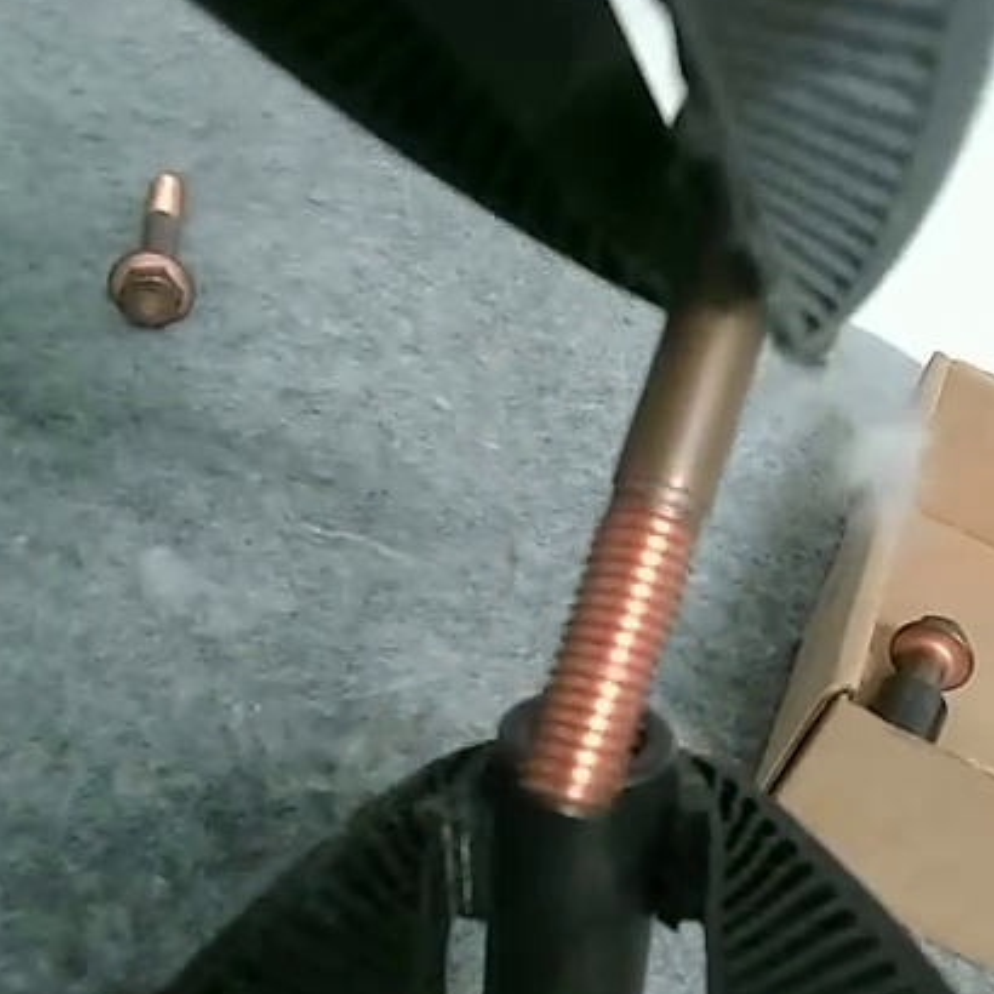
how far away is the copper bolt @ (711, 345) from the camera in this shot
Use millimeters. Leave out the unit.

100

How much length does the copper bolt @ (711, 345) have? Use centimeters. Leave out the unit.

5.2

